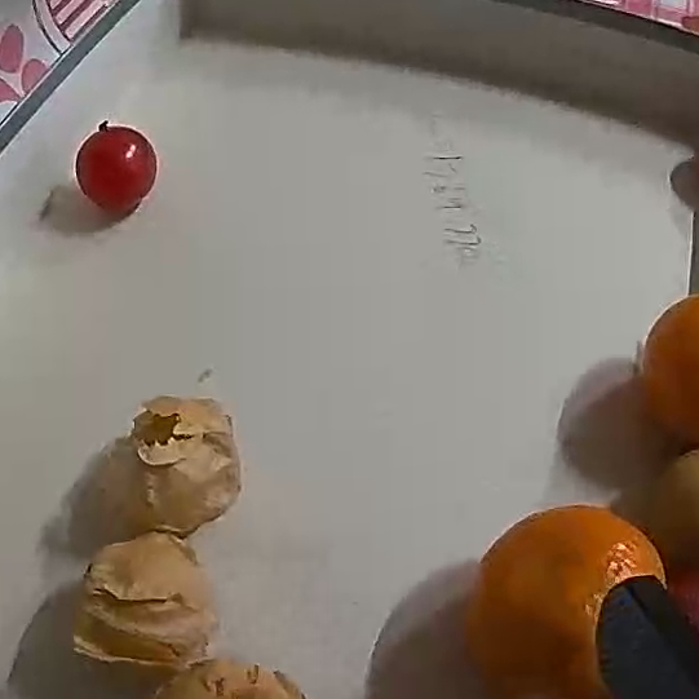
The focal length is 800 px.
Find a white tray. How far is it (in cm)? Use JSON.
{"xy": [414, 234], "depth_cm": 21.0}
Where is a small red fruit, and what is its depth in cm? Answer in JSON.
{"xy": [119, 164], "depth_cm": 21.3}
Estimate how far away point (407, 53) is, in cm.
24.9
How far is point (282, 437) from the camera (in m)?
0.182
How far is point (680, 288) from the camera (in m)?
0.192
